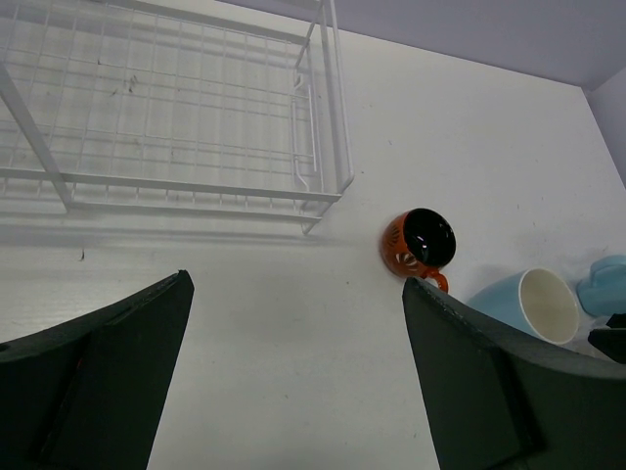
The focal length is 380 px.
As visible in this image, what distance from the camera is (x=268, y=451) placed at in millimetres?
357

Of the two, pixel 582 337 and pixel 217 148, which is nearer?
pixel 217 148

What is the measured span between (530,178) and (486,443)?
65.7cm

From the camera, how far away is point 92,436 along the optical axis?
84 mm

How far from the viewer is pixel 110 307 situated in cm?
10.6

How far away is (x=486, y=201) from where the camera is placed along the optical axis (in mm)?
577

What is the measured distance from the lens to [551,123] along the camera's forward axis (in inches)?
27.96

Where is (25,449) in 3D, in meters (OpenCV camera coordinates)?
(-0.051, 0.038, 0.068)

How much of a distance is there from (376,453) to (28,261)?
0.39m

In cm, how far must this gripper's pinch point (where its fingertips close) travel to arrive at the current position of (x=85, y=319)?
7.4

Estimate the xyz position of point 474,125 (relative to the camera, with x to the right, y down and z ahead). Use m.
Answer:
(0.271, -0.185, 0.631)

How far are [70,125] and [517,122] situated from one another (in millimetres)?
686

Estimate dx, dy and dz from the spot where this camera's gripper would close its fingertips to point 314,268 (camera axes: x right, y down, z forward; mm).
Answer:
(9, 18, 293)

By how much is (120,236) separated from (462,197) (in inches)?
17.90

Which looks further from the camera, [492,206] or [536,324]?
[492,206]

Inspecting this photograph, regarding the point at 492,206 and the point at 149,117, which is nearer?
the point at 149,117

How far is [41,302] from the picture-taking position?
1.119ft

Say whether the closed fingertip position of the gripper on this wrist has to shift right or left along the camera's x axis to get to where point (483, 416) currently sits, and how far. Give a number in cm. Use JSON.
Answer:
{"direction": "right", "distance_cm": 4.3}

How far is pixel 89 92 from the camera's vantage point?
43.1 cm

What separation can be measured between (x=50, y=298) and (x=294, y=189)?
0.28 m

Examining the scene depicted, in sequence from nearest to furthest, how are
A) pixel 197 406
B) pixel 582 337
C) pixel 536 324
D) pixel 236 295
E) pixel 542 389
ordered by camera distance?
pixel 542 389
pixel 197 406
pixel 236 295
pixel 536 324
pixel 582 337

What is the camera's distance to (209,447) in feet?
1.13

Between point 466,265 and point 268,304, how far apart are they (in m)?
0.28

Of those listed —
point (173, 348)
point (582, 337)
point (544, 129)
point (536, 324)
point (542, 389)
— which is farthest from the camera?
point (544, 129)

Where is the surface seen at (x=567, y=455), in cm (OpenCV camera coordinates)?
(4.0, 3.4, 5.9)

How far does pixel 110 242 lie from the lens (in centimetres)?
37.9

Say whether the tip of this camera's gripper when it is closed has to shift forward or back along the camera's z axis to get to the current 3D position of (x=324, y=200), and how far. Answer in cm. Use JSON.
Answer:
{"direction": "forward", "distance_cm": 21.5}
